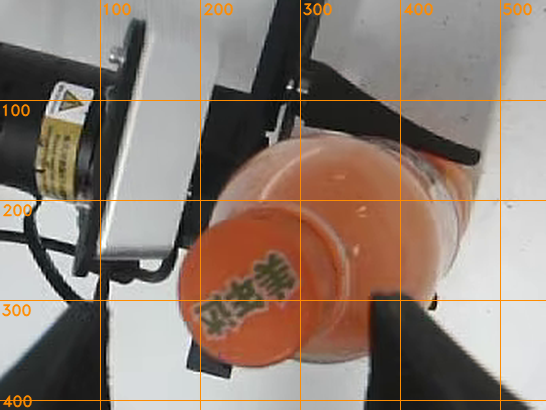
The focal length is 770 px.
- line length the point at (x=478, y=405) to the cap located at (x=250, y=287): 0.06 m
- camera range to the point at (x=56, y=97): 0.29 m
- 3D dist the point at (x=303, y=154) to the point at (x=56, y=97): 0.14 m
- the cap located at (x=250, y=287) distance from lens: 0.14 m
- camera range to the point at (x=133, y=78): 0.22 m
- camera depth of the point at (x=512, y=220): 0.37 m
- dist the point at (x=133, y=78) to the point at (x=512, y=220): 0.22 m
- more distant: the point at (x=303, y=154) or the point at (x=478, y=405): the point at (x=303, y=154)
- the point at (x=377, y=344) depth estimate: 0.11 m
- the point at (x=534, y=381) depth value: 0.37 m
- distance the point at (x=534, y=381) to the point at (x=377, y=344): 0.29 m
